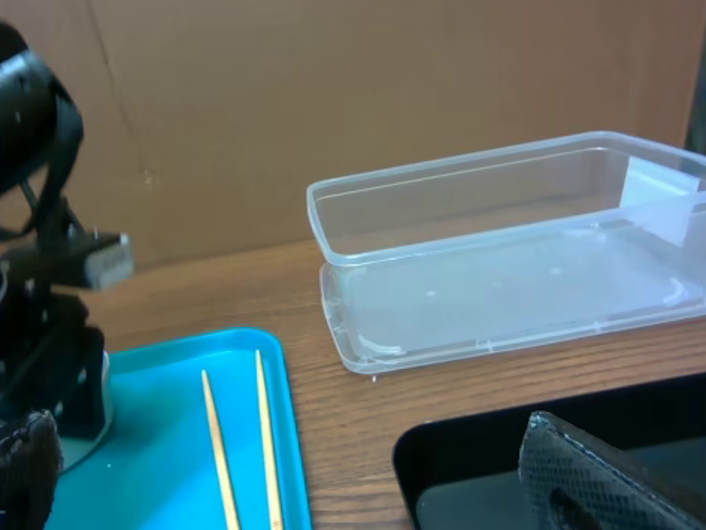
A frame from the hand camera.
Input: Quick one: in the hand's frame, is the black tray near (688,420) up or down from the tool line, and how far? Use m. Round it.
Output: The TCP, moving up or down in the end effector's frame to center on the black tray near (688,420), needs to go 0.13 m down.
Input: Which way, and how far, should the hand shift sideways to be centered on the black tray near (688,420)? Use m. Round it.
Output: Roughly 0.23 m right for the black tray near (688,420).
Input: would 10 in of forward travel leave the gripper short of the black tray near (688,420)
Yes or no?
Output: No.
